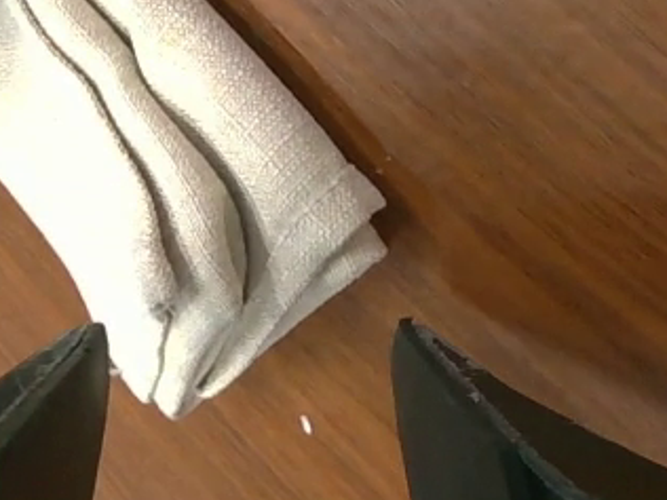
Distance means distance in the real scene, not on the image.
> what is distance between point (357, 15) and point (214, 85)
It comes to 1.2 inches.
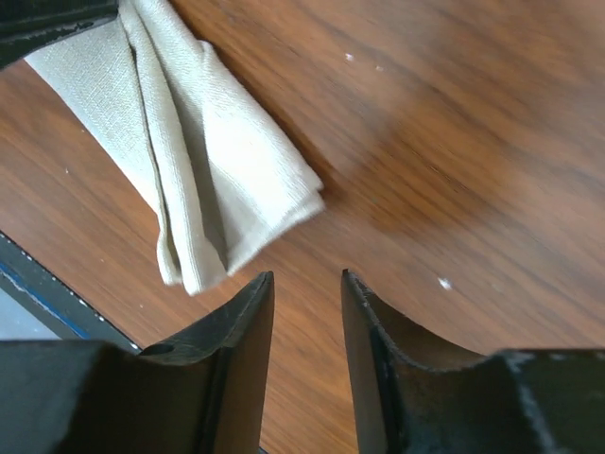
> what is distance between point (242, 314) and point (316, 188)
It comes to 3.2 inches.
